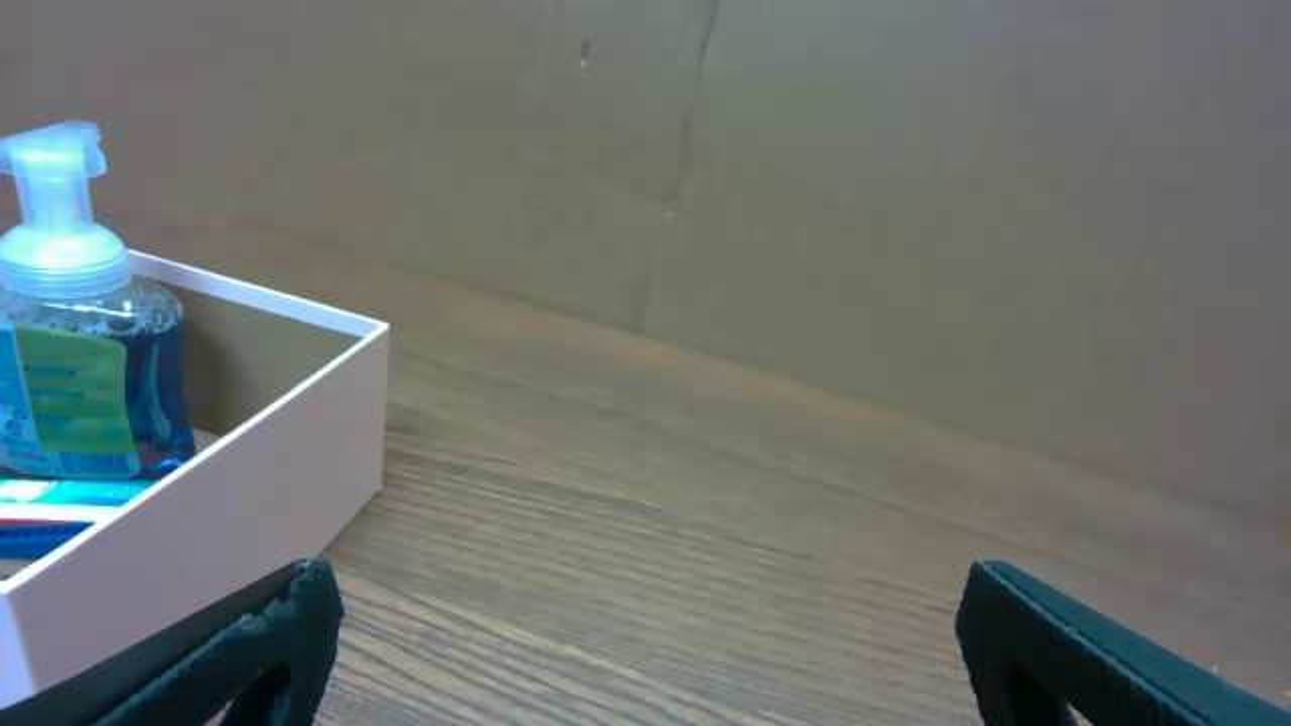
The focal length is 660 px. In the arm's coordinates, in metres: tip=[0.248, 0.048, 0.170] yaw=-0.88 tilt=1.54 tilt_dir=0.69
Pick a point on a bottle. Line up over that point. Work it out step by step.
Bottle: pixel (95, 424)
Where the gripper would land: below the image
Error right in the image ≈ -0.225 m
Error up in the image ≈ 0.178 m
Image right, in the arm's axes = (cos(yaw), sin(yaw)) = (cos(-0.88), sin(-0.88)) = (0.637, -0.771)
Image up, in the arm's axes = (-sin(yaw), cos(yaw)) = (0.771, 0.637)
Move = error right × image right + error up × image up = -0.225 × (0.637, -0.771) + 0.178 × (0.771, 0.637) = (-0.006, 0.287) m
Target = tip + move = (0.248, 0.048) + (-0.006, 0.287) = (0.242, 0.335) m
Length of the move = √((-0.006)² + 0.287²) = 0.287 m
Already lined up (within 0.02 m)? 0.287 ≥ 0.02, so no
